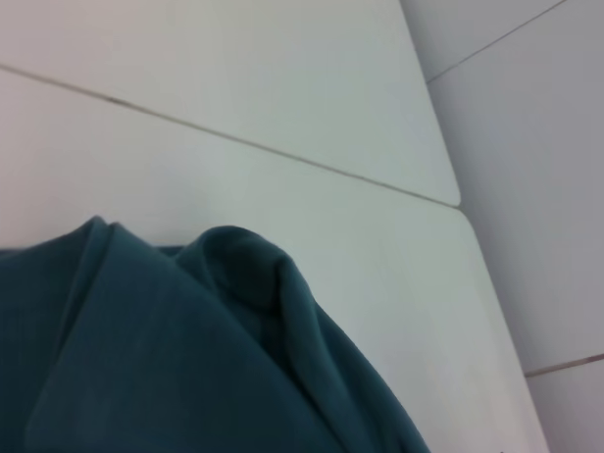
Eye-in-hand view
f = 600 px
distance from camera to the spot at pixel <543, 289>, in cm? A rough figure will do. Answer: Roughly 68 centimetres
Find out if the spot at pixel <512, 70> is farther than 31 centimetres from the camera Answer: Yes
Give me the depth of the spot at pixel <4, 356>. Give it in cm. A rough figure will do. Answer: Roughly 24 centimetres
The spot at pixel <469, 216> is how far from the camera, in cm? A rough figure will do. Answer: Roughly 74 centimetres
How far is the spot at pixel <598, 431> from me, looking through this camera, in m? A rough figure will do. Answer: Roughly 0.64 metres
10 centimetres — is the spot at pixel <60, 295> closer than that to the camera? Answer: No
